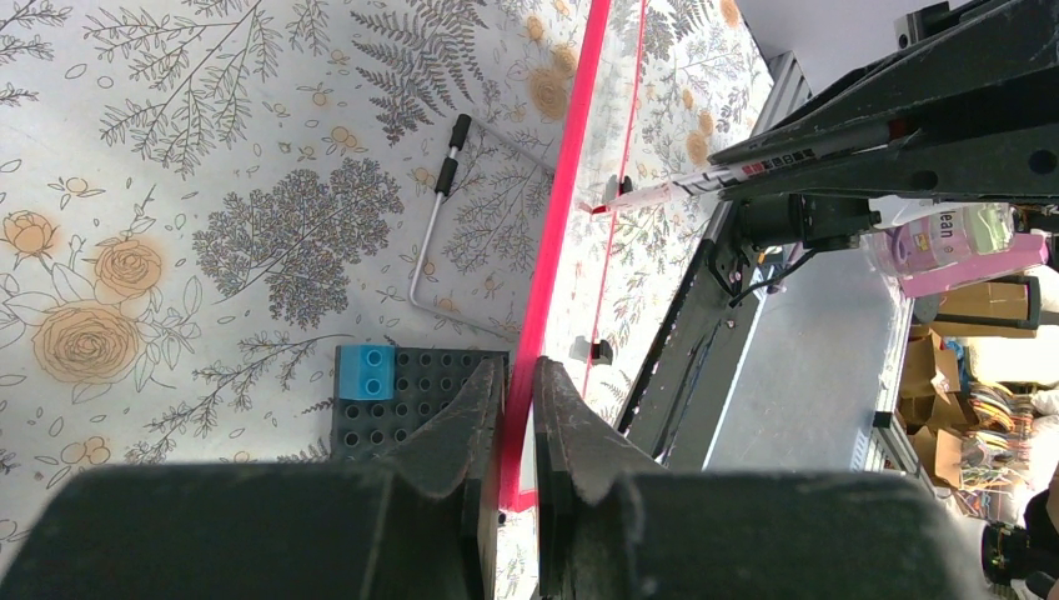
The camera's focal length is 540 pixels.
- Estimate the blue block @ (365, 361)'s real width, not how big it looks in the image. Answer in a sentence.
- For the blue block @ (365, 361), the width is 3.5 centimeters.
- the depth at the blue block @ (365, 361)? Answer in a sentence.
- From the lens, the blue block @ (365, 361) is about 31.4 centimeters away.
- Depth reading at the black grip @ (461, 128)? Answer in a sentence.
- The black grip @ (461, 128) lies at roughly 39.7 centimeters from the camera.
